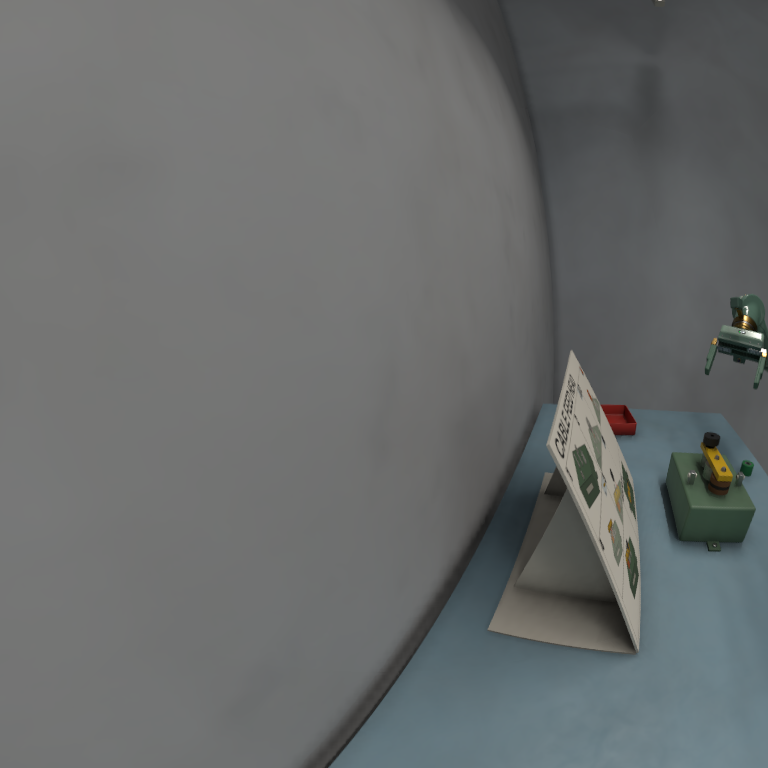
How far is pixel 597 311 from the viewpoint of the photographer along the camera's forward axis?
4.743ft

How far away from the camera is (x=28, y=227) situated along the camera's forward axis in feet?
0.265

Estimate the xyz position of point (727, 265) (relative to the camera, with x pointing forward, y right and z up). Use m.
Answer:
(1.044, 1.505, 0.519)

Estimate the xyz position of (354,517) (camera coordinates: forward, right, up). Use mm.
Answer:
(273, -23, -104)

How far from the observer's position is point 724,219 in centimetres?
99.0

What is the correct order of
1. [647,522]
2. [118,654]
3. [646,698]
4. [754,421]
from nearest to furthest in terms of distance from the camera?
[118,654], [646,698], [647,522], [754,421]

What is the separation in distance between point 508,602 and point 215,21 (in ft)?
2.063

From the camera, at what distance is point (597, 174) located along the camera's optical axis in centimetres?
125.5

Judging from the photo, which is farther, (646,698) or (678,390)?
(678,390)

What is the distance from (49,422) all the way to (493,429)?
2.041ft

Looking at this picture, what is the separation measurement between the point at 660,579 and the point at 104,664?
1.973 feet

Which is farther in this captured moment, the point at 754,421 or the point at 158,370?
the point at 754,421

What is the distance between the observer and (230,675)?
162 millimetres

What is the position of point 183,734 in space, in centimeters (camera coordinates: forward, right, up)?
(12.3, -12.0, -21.0)

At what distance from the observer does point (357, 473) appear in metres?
0.274

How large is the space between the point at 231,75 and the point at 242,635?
12.96 inches

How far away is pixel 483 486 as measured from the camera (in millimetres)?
597

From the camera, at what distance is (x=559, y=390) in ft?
5.372

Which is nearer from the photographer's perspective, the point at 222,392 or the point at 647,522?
the point at 222,392

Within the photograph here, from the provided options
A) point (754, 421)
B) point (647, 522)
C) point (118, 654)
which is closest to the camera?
point (118, 654)

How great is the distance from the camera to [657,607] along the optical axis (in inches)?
12.60

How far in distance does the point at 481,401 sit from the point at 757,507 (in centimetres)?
60.8

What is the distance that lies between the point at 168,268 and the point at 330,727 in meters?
0.405
